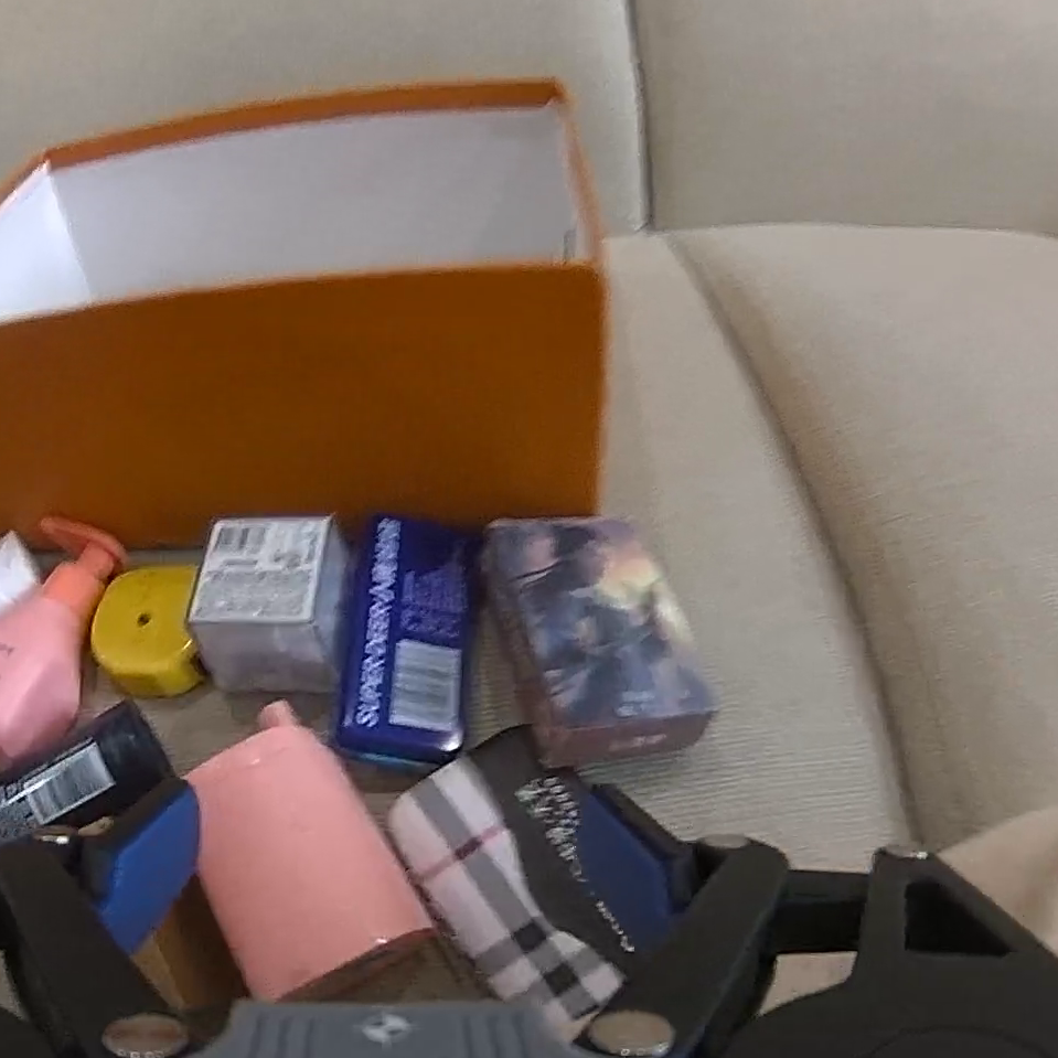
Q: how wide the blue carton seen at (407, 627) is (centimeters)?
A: 4.5 cm
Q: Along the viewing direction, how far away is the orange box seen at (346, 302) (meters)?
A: 0.236 m
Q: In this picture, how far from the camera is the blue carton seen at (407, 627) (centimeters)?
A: 28.3 cm
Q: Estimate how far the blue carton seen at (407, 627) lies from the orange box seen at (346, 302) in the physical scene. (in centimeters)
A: 11.1 cm
